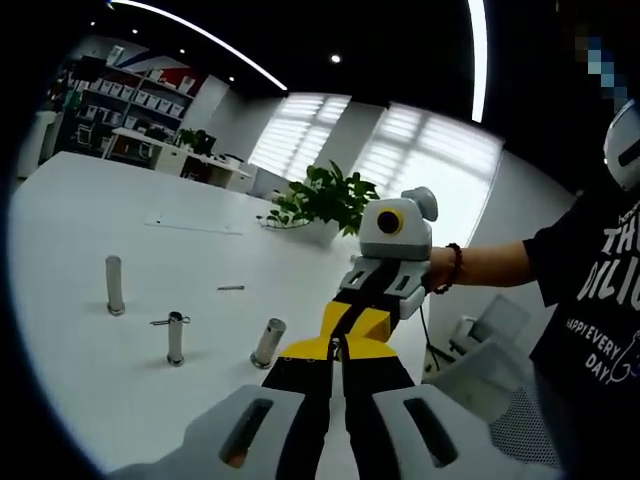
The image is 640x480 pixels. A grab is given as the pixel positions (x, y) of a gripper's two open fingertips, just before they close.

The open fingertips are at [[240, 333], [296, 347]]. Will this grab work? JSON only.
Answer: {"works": true}

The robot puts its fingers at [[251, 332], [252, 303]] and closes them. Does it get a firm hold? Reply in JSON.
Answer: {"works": false, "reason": "finger_hits_object"}

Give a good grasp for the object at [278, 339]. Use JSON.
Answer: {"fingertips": [[259, 332], [279, 354]]}

